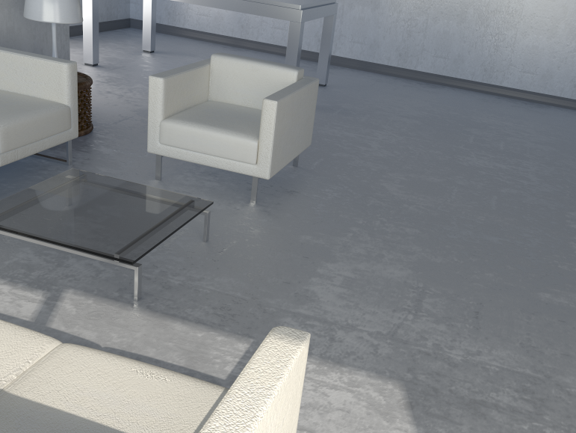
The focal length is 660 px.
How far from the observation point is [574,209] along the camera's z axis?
14.0ft

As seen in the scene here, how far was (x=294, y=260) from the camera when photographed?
3.13m

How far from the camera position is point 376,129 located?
5525mm

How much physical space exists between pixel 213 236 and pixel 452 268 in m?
1.19

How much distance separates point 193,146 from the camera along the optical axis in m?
3.71

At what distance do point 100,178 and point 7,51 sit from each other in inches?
43.8

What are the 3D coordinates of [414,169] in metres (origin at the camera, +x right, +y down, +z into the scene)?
(0.89, -0.33, 4.65)

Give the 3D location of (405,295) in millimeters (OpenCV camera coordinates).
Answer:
(525, 354, 2932)

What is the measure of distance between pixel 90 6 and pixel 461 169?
3730mm

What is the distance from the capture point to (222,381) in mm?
2239

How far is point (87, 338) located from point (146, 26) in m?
5.53

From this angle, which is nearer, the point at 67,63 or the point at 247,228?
the point at 247,228

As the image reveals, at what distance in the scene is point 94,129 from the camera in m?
4.65

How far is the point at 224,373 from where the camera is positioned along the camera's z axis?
7.49ft

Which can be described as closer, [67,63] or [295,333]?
[295,333]

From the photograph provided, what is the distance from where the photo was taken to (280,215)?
3.61 m

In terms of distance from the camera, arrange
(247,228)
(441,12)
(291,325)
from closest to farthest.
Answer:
1. (291,325)
2. (247,228)
3. (441,12)

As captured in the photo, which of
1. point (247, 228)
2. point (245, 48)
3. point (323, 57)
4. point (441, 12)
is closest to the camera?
point (247, 228)

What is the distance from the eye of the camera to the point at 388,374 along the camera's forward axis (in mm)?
2374

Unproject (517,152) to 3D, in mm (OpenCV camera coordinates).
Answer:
(1895, -531, 5403)

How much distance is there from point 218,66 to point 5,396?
2.96m

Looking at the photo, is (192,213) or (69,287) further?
(192,213)

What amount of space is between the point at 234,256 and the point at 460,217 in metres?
1.51
